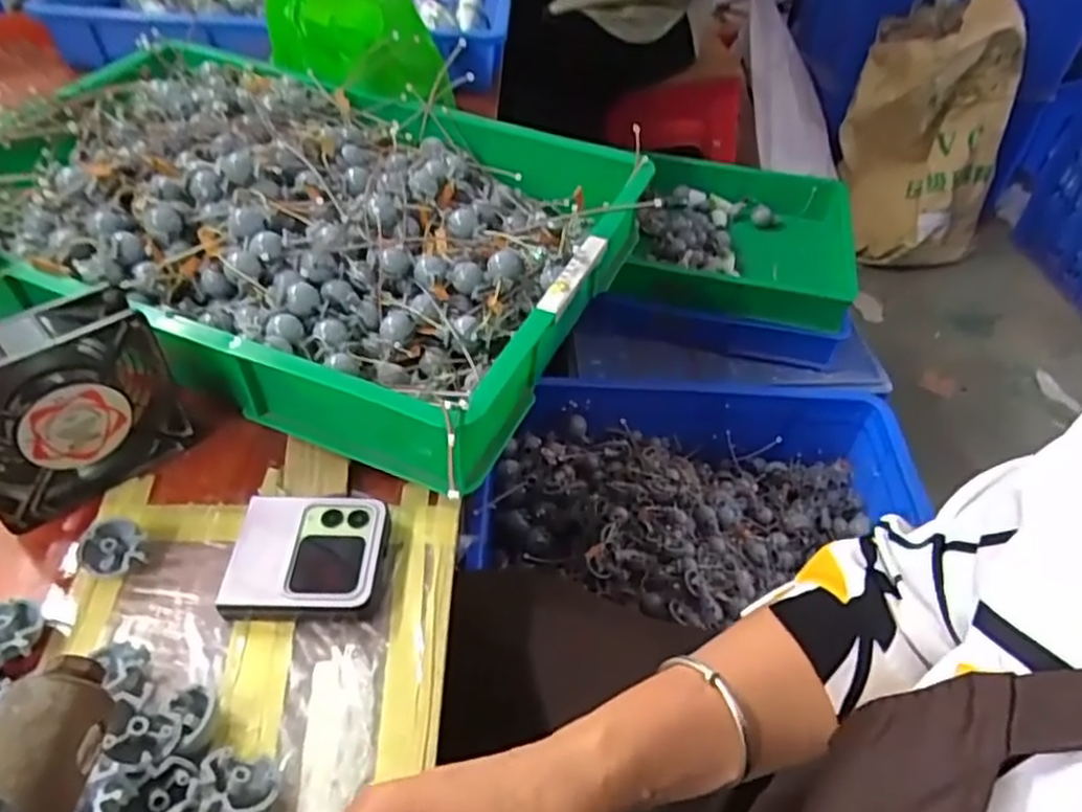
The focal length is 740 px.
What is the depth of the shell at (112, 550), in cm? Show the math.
Opposite edges: (77, 553), (145, 553)
Real span across the line of sight ~ 4.1 cm
Apparent span = 145 - 77 = 68 px
Depth = focal length * real span / apparent span = 740 * 4.1 / 68 = 44.6 cm
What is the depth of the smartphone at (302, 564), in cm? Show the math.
Opposite edges: (230, 557), (383, 557)
Real span across the line of sight ~ 9.2 cm
Apparent span = 383 - 230 = 153 px
Depth = focal length * real span / apparent span = 740 * 9.2 / 153 = 44.5 cm
